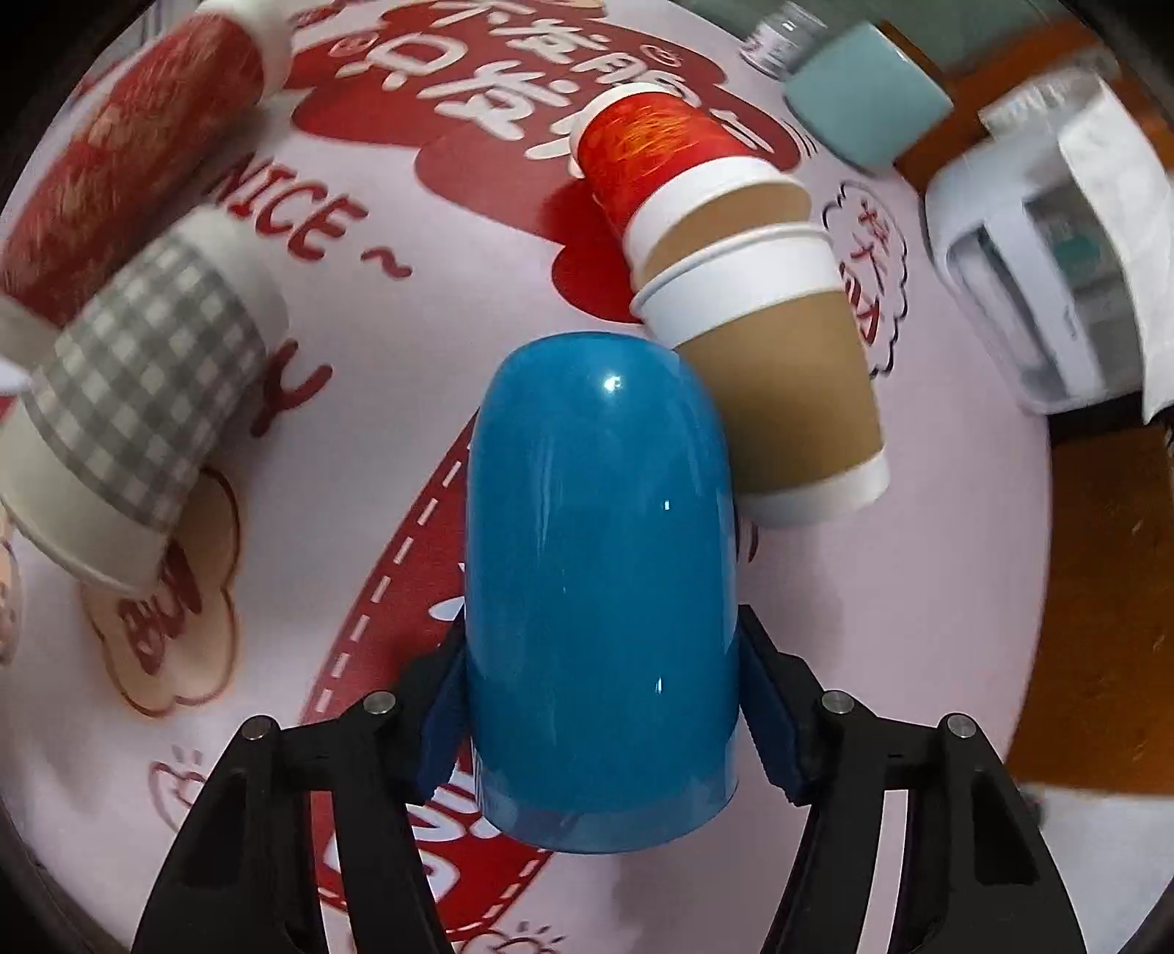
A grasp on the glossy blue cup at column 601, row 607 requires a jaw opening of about 0.06 meters.
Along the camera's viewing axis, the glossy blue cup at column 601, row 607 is 0.08 meters out.
